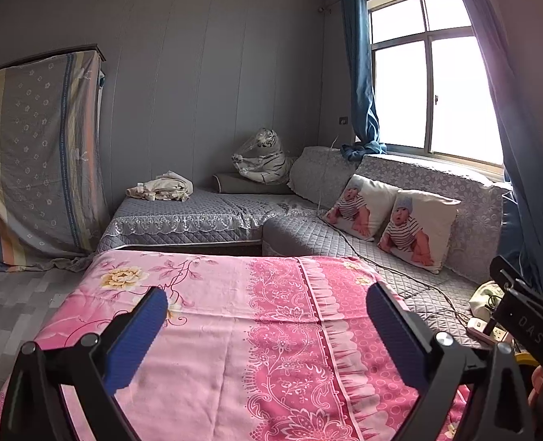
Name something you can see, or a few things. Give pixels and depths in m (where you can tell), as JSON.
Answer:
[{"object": "pink floral cloth", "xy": [226, 347], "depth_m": 0.356}, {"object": "covered cabinet", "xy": [32, 165]}]

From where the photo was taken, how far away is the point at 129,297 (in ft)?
1.421

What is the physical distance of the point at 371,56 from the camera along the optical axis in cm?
194.3

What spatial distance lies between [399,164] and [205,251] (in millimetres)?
1357

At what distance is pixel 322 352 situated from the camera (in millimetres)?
360

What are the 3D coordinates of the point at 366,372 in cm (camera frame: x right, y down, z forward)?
(14.8, 23.6, 31.4)

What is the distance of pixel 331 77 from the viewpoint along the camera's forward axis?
7.860 ft

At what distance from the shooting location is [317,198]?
2.027m

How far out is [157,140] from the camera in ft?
6.689

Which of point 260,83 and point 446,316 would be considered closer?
point 446,316

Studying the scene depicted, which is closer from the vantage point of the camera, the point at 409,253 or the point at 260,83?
the point at 409,253

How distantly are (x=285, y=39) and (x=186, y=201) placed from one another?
207.8cm

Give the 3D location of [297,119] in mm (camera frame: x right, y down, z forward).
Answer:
(291, -1098, 2562)

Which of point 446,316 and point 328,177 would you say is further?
point 328,177

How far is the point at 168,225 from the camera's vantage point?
1342 mm

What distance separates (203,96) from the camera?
209.4 centimetres

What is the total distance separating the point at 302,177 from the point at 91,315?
2104mm

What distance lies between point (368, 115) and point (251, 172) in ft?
3.776
